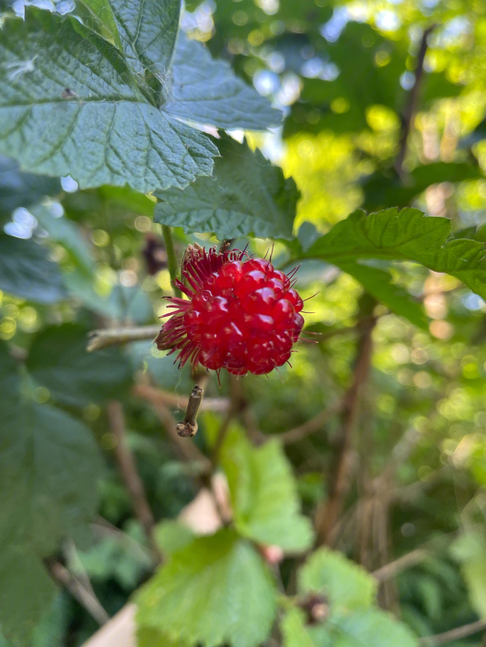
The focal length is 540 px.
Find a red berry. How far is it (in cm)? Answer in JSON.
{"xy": [233, 314], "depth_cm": 7.7}
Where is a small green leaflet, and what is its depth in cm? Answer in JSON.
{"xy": [234, 197], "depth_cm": 9.1}
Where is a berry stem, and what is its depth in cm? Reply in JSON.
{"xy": [171, 256], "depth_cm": 9.0}
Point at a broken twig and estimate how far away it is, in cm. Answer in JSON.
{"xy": [191, 415], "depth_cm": 7.6}
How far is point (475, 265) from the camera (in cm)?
7.8
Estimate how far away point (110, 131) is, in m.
0.074
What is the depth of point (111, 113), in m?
0.075
